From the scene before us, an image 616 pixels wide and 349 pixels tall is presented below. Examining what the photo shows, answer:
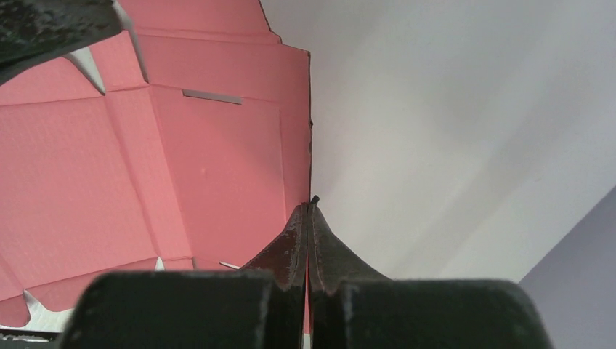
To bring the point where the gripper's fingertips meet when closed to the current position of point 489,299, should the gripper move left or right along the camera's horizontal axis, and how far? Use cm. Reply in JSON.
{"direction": "right", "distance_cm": 2.0}

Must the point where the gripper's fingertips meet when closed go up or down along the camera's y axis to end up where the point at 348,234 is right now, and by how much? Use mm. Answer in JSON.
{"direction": "down", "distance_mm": 38}

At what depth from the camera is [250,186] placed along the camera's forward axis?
17.2 centimetres

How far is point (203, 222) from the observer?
19.0 cm

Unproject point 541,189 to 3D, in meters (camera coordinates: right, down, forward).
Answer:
(0.275, 0.018, 0.369)

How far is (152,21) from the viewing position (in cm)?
13.9

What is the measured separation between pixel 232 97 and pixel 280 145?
3.3 cm

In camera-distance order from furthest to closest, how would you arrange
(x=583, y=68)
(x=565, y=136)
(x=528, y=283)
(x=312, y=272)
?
(x=528, y=283) > (x=565, y=136) > (x=583, y=68) > (x=312, y=272)

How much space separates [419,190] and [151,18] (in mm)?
246

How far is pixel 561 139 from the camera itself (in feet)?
1.09

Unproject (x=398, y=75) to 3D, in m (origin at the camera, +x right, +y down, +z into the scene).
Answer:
(0.063, -0.070, 0.223)

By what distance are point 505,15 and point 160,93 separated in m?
0.24

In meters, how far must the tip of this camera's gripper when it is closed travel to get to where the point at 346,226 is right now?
0.14

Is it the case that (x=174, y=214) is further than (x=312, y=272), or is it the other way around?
(x=174, y=214)

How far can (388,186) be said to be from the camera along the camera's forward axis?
0.900 ft

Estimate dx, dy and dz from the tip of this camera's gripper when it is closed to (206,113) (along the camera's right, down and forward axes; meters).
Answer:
(-0.050, -0.047, 0.005)

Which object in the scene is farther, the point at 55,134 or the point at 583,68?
the point at 583,68

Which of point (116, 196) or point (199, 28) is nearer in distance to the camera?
point (199, 28)

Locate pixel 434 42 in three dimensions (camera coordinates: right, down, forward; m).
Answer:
(0.088, -0.093, 0.220)

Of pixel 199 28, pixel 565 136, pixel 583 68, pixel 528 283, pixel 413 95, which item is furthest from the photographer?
pixel 528 283

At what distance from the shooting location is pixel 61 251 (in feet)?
0.63

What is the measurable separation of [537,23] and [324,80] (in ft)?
0.60

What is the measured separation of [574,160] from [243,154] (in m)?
0.40

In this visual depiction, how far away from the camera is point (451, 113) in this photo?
0.26m

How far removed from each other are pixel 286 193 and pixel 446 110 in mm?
163

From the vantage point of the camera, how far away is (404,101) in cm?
23.6

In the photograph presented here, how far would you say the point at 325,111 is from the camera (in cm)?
21.6
